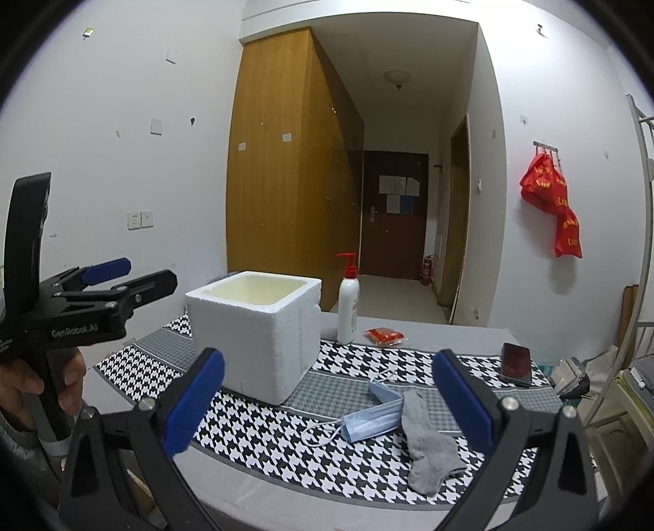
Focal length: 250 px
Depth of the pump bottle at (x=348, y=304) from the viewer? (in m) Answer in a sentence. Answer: Seen from the camera, the pump bottle at (x=348, y=304) lies at a depth of 0.523 m.
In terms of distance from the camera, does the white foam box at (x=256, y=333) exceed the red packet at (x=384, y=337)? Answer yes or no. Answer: No
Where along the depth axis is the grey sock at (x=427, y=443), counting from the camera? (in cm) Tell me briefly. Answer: The depth of the grey sock at (x=427, y=443) is 24.4 cm.
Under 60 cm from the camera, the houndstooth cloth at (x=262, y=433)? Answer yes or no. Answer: Yes
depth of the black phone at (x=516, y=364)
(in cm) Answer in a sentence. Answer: From the lens, the black phone at (x=516, y=364) is about 40.2 cm away.
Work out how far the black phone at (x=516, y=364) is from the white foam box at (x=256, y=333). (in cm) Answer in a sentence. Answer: The actual distance between the black phone at (x=516, y=364) and the white foam box at (x=256, y=333) is close to 52.1 cm.
